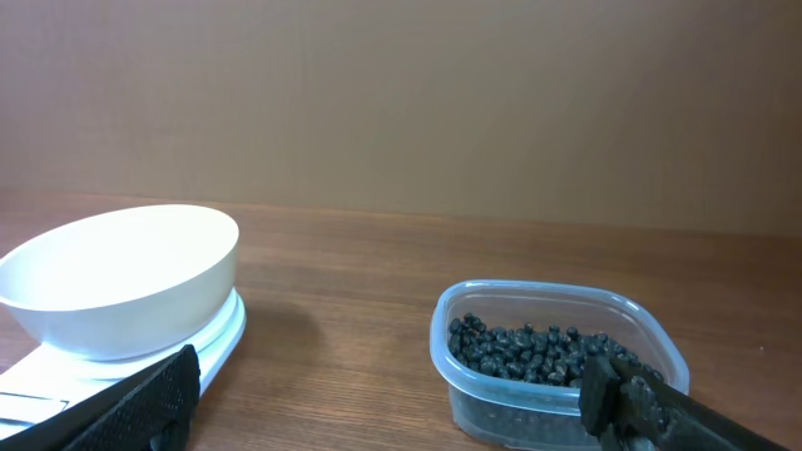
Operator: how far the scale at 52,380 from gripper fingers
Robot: 0.337 m
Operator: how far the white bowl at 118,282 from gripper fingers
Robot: 0.379 m
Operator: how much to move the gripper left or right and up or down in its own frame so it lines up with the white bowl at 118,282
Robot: 0.259 m left, 0.132 m down
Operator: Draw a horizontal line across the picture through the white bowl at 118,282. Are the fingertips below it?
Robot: yes
